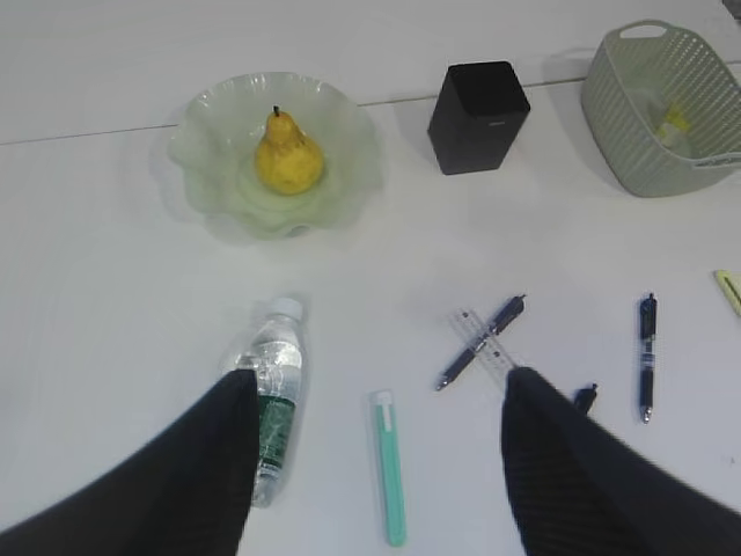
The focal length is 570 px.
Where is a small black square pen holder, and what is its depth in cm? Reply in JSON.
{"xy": [482, 107], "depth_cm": 60.0}
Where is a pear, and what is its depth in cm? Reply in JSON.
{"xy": [290, 161], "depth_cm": 58.6}
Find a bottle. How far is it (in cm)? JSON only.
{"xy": [276, 350], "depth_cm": 50.4}
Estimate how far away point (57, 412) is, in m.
0.50
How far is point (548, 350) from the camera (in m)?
0.59
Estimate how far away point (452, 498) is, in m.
0.51
